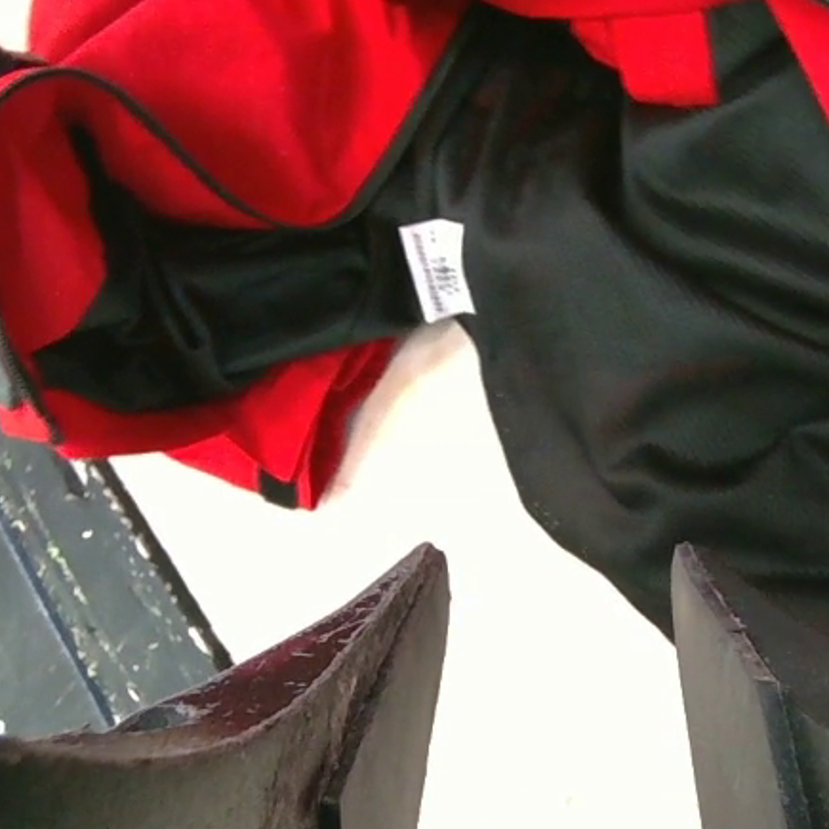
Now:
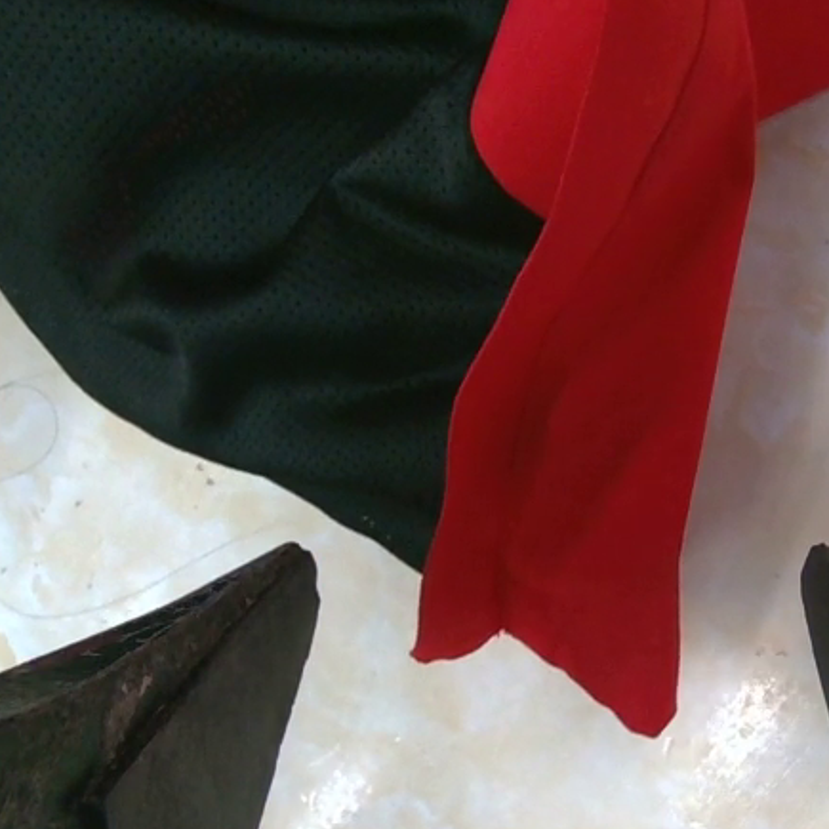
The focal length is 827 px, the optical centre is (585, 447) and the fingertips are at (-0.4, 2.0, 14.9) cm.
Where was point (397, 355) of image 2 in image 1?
[806, 551]
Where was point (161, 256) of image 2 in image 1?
[657, 448]
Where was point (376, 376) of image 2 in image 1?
[786, 561]
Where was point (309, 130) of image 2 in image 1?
[786, 397]
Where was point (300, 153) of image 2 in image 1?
[775, 408]
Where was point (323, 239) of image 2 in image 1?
[780, 464]
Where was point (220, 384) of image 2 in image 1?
[675, 539]
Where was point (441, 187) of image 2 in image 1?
out of view
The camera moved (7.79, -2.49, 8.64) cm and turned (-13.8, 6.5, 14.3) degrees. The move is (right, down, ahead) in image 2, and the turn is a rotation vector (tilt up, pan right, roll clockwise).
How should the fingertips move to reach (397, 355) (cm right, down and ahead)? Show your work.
Match in image 1: (806, 551)
Lens distortion: small
Without the rotation = (806, 551) rotated by (13.8, -6.5, -14.3) degrees = (703, 307)
Shift in x = 703 - 397 = 306 px
Pixels from centre = 703 - 585 = 118 px
Depth = (focal length · move right - pixels from centre · move ahead) / shift = (827 · 7.79 - 118 · 8.64) / 306 = (6442.33 - 1019.52) / 306 = 5422.81 / 306 = 17.7 cm
Right of the camera = (x - centre x) · depth / focal length = (397 - 585) · 17.7 / 827 = -4.0 cm
Down from the camera = (y - centre y) · depth / focal length = (355 - 447) · 17.7 / 827 = -2.0 cm
Offset = (right, down, depth) - fingertips = (-4.0, -2.0, 17.7) - (-0.4, 2.0, 14.9) = (-3.6, -4.0, 2.8) cm
Would closing now pinch that exact spot? no
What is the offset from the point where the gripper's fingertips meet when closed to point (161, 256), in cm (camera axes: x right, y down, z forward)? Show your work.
Match in image 1: (657, 448)
Lens distortion: small
Without the rotation = (657, 448) rotated by (13.8, -6.5, -14.3) degrees = (537, 240)
Shift in x = 537 - 161 = 376 px
Pixels from centre = 537 - 585 = -48 px
Depth = (focal length · move right - pixels from centre · move ahead) / shift = (827 · 7.79 - (-48) · 8.64) / 376 = (6442.33 - (-414.72)) / 376 = 6857.05 / 376 = 18.2 cm
Right of the camera = (x - centre x) · depth / focal length = (161 - 585) · 18.2 / 827 = -9.3 cm
Down from the camera = (y - centre y) · depth / focal length = (256 - 447) · 18.2 / 827 = -4.2 cm
Offset = (right, down, depth) - fingertips = (-9.3, -4.2, 18.2) - (-0.4, 2.0, 14.9) = (-8.9, -6.2, 3.3) cm
Would closing now pinch that exact spot? no
